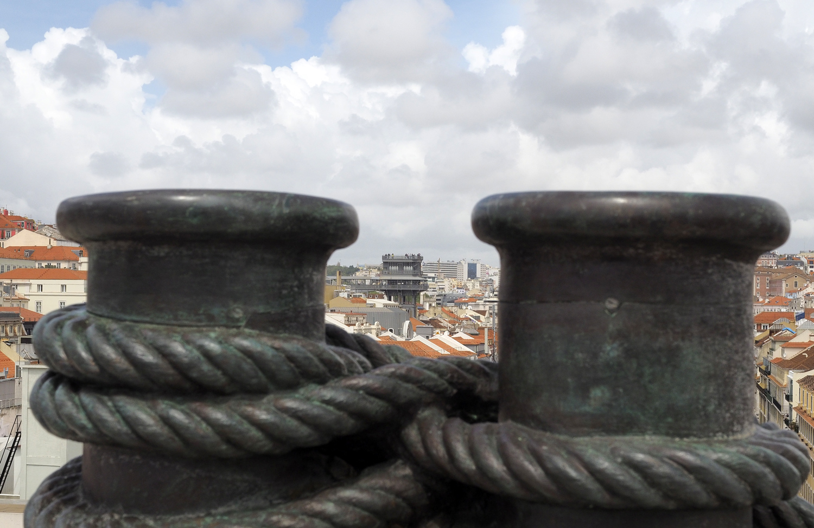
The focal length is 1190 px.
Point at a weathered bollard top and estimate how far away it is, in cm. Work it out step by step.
Position in the image: (628, 309)
Endpoints: (501, 297), (750, 319)
Apparent span = √((750 − 501)² + (319 − 297)²) = 250 px
True span ≈ 31.6 cm
Distance from the camera = focal length × true span ÷ apparent span = 1190 × 31.6 ÷ 250 = 150.4 cm
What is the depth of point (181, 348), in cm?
151.7
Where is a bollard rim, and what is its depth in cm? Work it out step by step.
Position in the image: (628, 218)
Endpoints: (472, 216), (789, 223)
Apparent span = √((789 − 472)² + (223 − 216)²) = 317 px
True span ≈ 39.9 cm
Distance from the camera = focal length × true span ÷ apparent span = 1190 × 39.9 ÷ 317 = 149.8 cm
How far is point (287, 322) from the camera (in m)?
1.574
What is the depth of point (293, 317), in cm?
158.0
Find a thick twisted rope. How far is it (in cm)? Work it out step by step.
Position in the image: (252, 412)
Endpoints: (44, 425), (493, 390)
Apparent span = √((493 − 44)² + (425 − 390)²) = 450 px
True span ≈ 57.9 cm
Distance from the camera = focal length × true span ÷ apparent span = 1190 × 57.9 ÷ 450 = 153.1 cm
